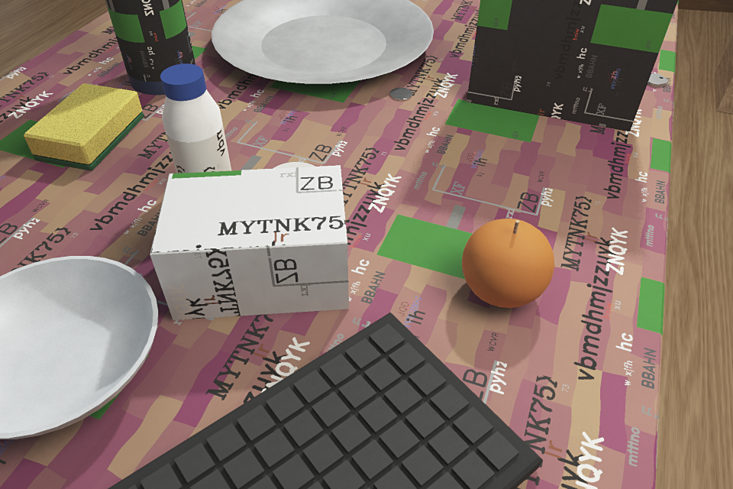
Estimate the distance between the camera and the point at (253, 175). 42.1 cm.
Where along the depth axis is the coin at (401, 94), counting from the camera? 61.7 cm.
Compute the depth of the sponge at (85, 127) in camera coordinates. 52.6 cm.
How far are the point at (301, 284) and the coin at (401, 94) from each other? 29.4 cm.
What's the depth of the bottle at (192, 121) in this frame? 44.1 cm.
